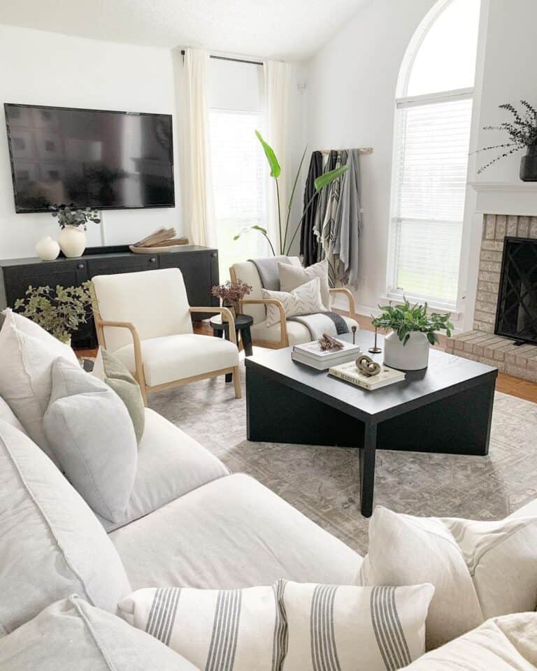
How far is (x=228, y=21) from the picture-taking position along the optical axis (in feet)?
16.3

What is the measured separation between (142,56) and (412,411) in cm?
407

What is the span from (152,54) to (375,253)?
2784 millimetres

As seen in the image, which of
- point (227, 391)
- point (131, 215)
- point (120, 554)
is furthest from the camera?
point (131, 215)

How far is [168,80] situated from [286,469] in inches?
159

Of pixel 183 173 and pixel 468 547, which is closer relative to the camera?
pixel 468 547

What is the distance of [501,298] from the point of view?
4.38 metres

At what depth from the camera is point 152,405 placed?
3.55 m

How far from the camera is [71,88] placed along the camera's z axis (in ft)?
15.6

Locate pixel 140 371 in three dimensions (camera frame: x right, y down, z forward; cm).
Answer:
(-71, 20, 313)

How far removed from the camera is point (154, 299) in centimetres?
355

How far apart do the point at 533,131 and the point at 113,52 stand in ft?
11.4

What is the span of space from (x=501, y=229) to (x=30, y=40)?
398cm

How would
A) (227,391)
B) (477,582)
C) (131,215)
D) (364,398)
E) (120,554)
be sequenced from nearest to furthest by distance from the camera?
(477,582)
(120,554)
(364,398)
(227,391)
(131,215)

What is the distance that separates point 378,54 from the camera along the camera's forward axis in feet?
17.3

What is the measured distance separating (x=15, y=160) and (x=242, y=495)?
12.9 feet

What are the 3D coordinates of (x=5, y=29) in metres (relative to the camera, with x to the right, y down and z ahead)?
(-2.03, -2.37, 4.39)

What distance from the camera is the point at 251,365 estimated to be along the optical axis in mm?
2857

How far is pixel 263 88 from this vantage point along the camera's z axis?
19.0 ft

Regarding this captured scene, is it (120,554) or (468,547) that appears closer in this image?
(468,547)

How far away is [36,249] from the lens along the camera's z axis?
4.55 m

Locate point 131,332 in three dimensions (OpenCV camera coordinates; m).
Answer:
(-0.77, -0.02, 3.18)
